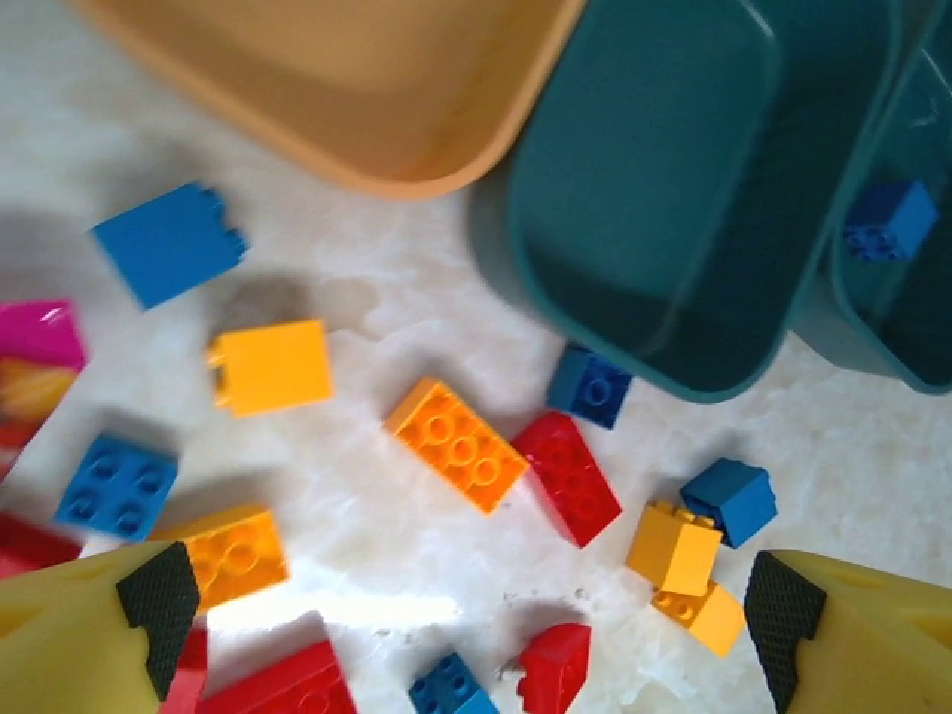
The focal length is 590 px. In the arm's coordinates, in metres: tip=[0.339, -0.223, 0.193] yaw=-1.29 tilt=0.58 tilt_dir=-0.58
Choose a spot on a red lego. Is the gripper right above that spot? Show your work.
Red lego: at (576, 497)
Where the gripper would land: (286, 406)
Gap right in the image ≈ 0.138 m
Gap up in the image ≈ -0.052 m
Image right, in the arm's axes = (cos(yaw), sin(yaw)) = (cos(-1.29), sin(-1.29)) = (0.277, -0.961)
Image up, in the arm's axes = (-sin(yaw), cos(yaw)) = (0.961, 0.277)
Move = gap right × image right + gap up × image up = 0.138 × (0.277, -0.961) + (-0.052) × (0.961, 0.277) = (-0.012, -0.147) m
Target = tip + move = (0.339, -0.223) + (-0.012, -0.147) = (0.327, -0.370) m
Length of the move = √((-0.012)² + (-0.147)²) = 0.147 m
Lined up (within 0.02 m)? 0.147 ≥ 0.02, so no
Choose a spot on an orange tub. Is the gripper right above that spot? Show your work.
Orange tub: at (397, 97)
Where the gripper would land: (286, 406)
Gap right in the image ≈ 0.050 m
Gap up in the image ≈ 0.136 m
Image right, in the arm's axes = (cos(yaw), sin(yaw)) = (cos(-1.29), sin(-1.29)) = (0.277, -0.961)
Image up, in the arm's axes = (-sin(yaw), cos(yaw)) = (0.961, 0.277)
Move = gap right × image right + gap up × image up = 0.050 × (0.277, -0.961) + 0.136 × (0.961, 0.277) = (0.145, -0.010) m
Target = tip + move = (0.339, -0.223) + (0.145, -0.010) = (0.484, -0.233) m
Length of the move = √(0.145² + (-0.010)²) = 0.145 m
Lined up (within 0.02 m)? 0.145 ≥ 0.02, so no
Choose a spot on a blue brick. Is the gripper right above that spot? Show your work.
Blue brick: at (170, 244)
Where the gripper would land: (286, 406)
Gap right in the image ≈ -0.043 m
Gap up in the image ≈ 0.064 m
Image right, in the arm's axes = (cos(yaw), sin(yaw)) = (cos(-1.29), sin(-1.29)) = (0.277, -0.961)
Image up, in the arm's axes = (-sin(yaw), cos(yaw)) = (0.961, 0.277)
Move = gap right × image right + gap up × image up = -0.043 × (0.277, -0.961) + 0.064 × (0.961, 0.277) = (0.050, 0.059) m
Target = tip + move = (0.339, -0.223) + (0.050, 0.059) = (0.389, -0.164) m
Length of the move = √(0.050² + 0.059²) = 0.077 m
Lined up (within 0.02 m)? 0.077 ≥ 0.02, so no
